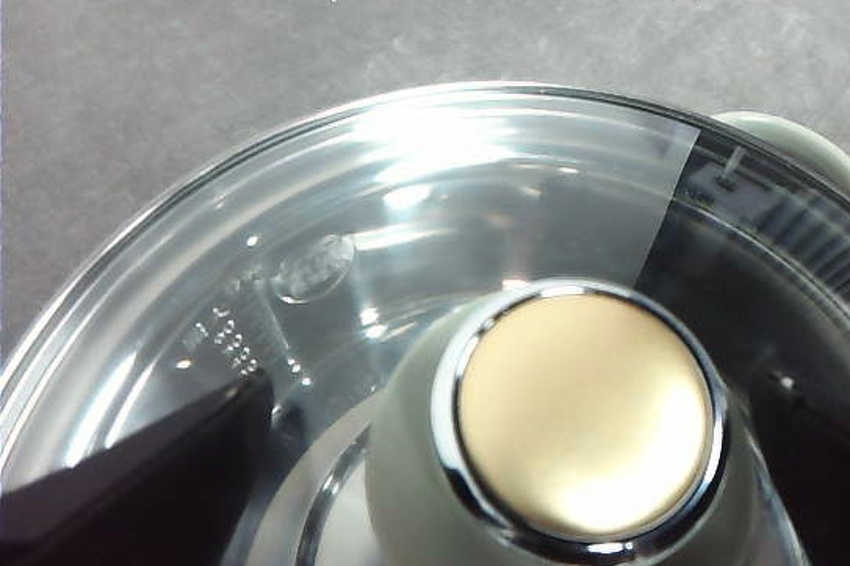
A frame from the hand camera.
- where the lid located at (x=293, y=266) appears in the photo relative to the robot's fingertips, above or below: above
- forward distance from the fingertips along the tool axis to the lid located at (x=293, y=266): 74 mm
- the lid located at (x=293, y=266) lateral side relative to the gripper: left
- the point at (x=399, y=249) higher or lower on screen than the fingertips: higher
